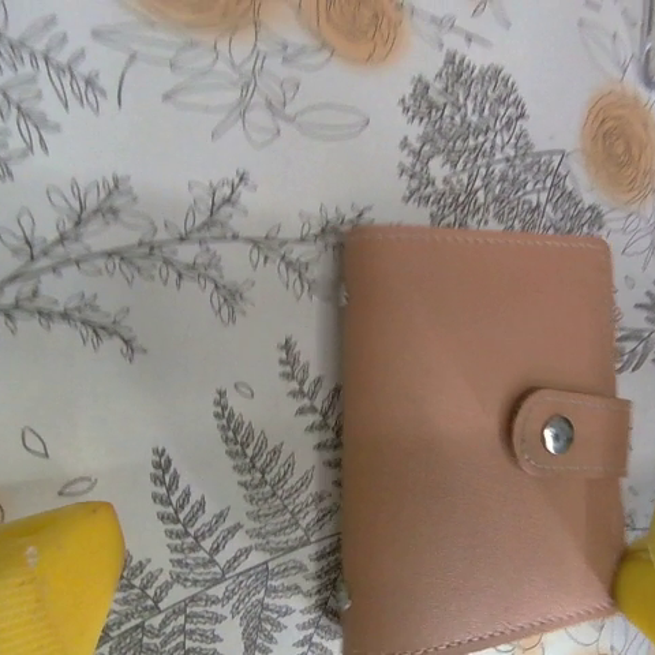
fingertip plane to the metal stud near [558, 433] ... 1.5 inches
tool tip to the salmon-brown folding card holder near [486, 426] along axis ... 1.5 inches
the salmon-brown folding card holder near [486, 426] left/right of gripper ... Right
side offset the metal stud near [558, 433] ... Right 1.7 inches
